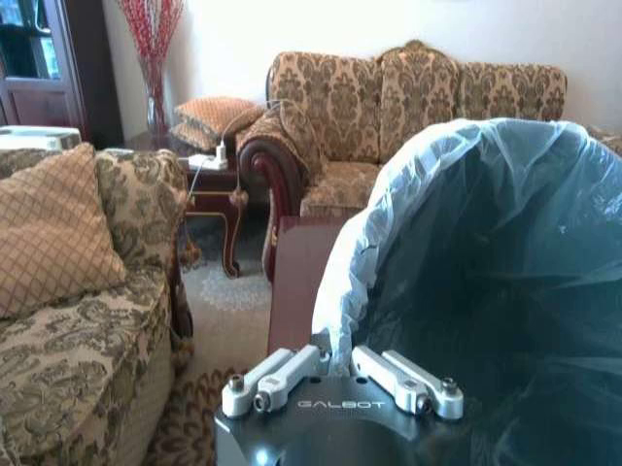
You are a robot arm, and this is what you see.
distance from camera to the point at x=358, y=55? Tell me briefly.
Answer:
Along the camera's viewing axis, the point at x=358, y=55 is 2.26 m out.
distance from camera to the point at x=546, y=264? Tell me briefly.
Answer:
Along the camera's viewing axis, the point at x=546, y=264 is 0.24 m out.
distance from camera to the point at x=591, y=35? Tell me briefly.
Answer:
Along the camera's viewing axis, the point at x=591, y=35 is 2.26 m out.
